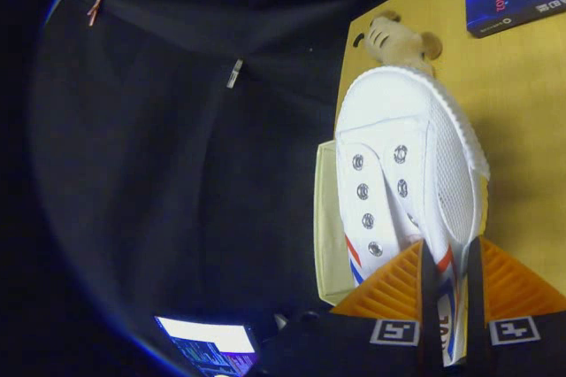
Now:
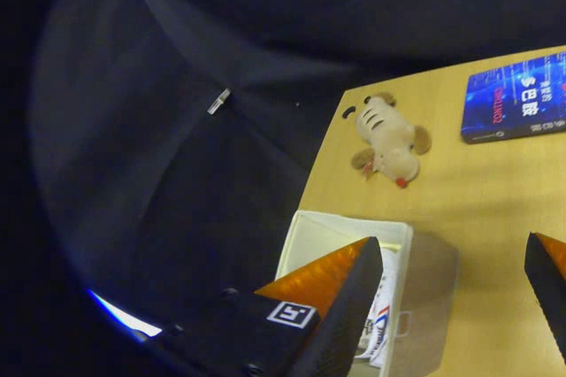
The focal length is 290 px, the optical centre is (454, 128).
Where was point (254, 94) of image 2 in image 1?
[265, 55]
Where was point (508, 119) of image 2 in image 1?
[511, 5]
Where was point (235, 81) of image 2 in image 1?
[244, 50]
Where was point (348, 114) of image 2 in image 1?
[358, 42]
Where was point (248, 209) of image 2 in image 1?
[292, 164]
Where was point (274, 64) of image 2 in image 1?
[274, 20]
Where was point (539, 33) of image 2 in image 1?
out of view
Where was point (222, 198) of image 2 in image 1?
[265, 161]
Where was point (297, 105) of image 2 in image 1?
[310, 52]
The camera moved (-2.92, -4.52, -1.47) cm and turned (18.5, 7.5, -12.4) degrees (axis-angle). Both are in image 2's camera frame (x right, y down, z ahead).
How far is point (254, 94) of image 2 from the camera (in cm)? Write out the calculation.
Same point in image 1: (265, 55)
Lens distortion: too large to triangulate
Depth ≈ 91.3 cm
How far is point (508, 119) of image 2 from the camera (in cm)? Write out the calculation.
Same point in image 1: (511, 5)
Lens distortion: too large to triangulate
Depth ≈ 49.6 cm
